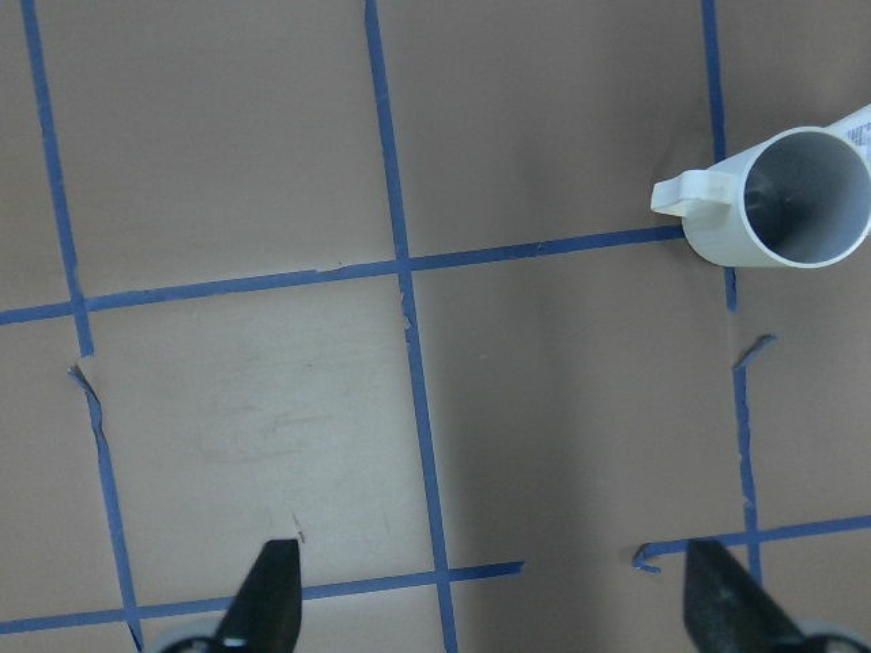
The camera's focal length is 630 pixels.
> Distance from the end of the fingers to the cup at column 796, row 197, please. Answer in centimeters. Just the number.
39.3
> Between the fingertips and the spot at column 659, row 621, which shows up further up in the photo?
the fingertips
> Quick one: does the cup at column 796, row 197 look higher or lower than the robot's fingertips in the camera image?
higher
